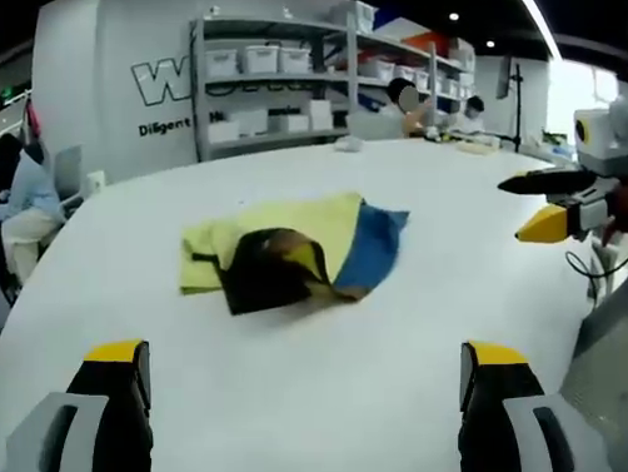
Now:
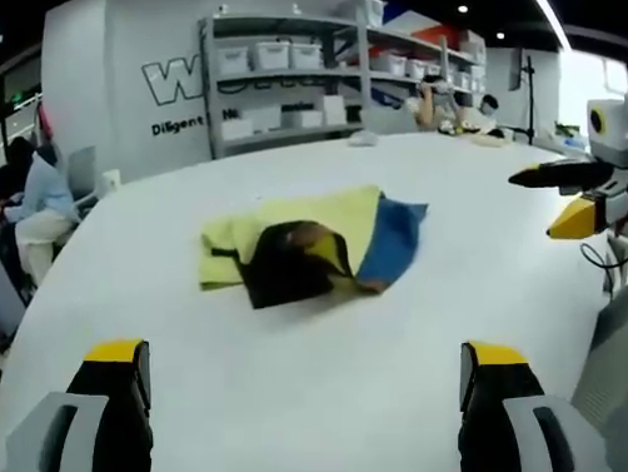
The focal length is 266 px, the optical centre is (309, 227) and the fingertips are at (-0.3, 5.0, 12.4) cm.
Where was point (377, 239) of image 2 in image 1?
[357, 246]
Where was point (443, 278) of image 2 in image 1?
[423, 285]
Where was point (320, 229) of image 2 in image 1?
[297, 237]
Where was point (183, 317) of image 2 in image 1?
[166, 321]
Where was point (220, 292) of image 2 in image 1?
[200, 297]
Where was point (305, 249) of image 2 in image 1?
[283, 256]
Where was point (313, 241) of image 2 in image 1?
[289, 248]
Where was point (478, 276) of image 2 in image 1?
[460, 283]
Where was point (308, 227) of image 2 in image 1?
[284, 235]
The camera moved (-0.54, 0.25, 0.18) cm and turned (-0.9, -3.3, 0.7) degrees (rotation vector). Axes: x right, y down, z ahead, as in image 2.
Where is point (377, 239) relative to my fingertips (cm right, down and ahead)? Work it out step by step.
In image 1: (357, 246)
Lens distortion: small
Corrected for the turn = (357, 246) rotated by (0.9, 3.3, -0.7) degrees = (373, 241)
Shift in x = 373 - 377 = -4 px, too small to triangulate
Depth ≈ 35.9 cm
Right of the camera = (x - centre x) × depth / focal length = (377 - 309) × 35.9 / 266 = 9.2 cm
Down from the camera = (y - centre y) × depth / focal length = (239 - 227) × 35.9 / 266 = 1.6 cm
Offset = (right, down, depth) - fingertips = (9.2, 1.6, 35.9) - (-0.3, 5.0, 12.4) = (9.5, -3.4, 23.5) cm
Is that point where the fingertips would close? no
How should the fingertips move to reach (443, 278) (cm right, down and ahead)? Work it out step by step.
In image 1: (423, 285)
Lens distortion: too large to triangulate
Depth ≈ 27.4 cm
Right of the camera ≈ 15.4 cm
Down from the camera ≈ 5.9 cm
Offset = (right, down, depth) - fingertips = (15.4, 5.9, 27.4) - (-0.3, 5.0, 12.4) = (15.7, 0.9, 15.0) cm
Is that point where the fingertips would close? no
